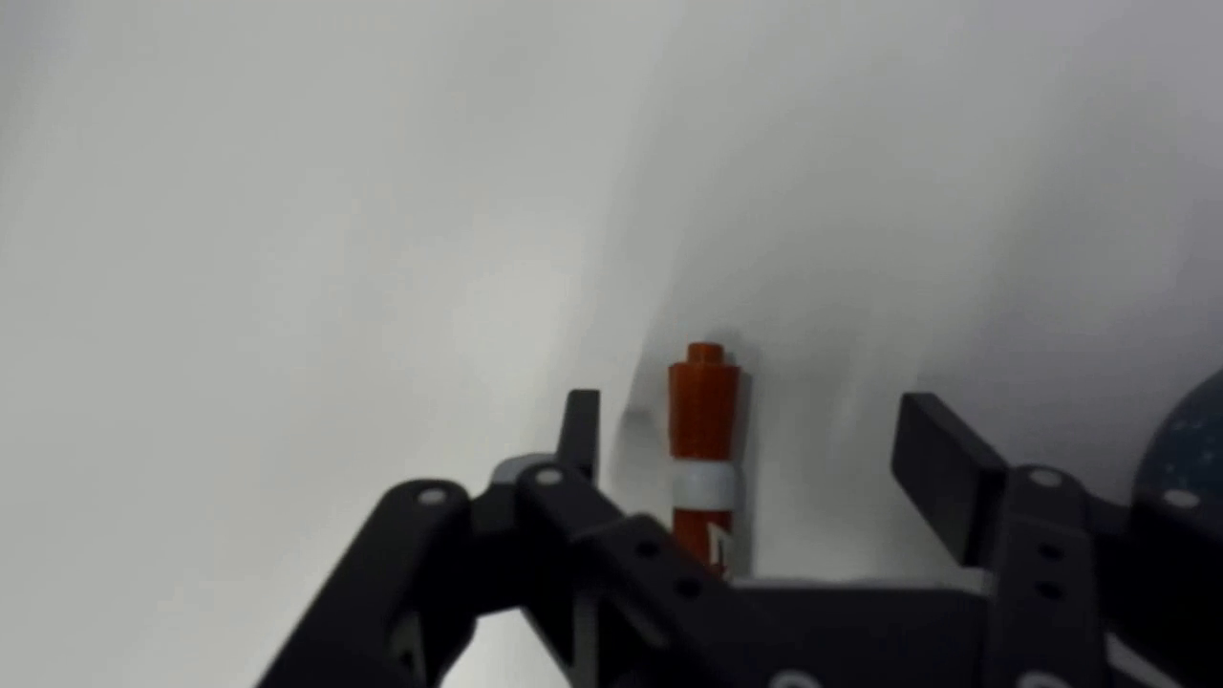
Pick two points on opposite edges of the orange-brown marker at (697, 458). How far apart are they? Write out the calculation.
Real size ≈ 1.4 cm
Edges: (673, 458), (730, 459)
Apparent size = √((730 − 673)² + (459 − 458)²) = 57 px
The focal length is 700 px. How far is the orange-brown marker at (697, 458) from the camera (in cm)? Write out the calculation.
Distance = focal length × real size ÷ apparent size = 700 × 1.4 ÷ 57 = 17.2 cm
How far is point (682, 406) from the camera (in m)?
0.173
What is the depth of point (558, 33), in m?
0.201
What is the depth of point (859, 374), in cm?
18.0
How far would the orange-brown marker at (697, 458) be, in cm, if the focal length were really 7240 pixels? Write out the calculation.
Distance = focal length × real size ÷ apparent size = 7240 × 1.4 ÷ 57 = 177.8 cm
